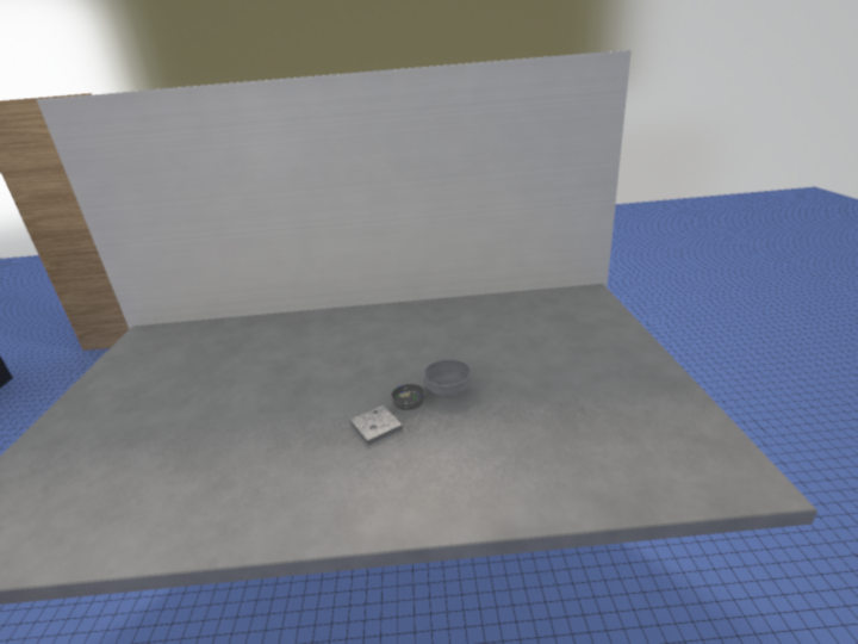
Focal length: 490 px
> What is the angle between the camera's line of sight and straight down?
62°
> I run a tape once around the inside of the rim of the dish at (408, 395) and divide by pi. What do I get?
62 mm
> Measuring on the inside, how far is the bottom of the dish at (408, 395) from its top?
14 mm
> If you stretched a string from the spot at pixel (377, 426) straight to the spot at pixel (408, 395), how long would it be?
109 mm
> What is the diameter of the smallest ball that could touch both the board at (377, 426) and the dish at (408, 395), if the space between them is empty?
19 mm
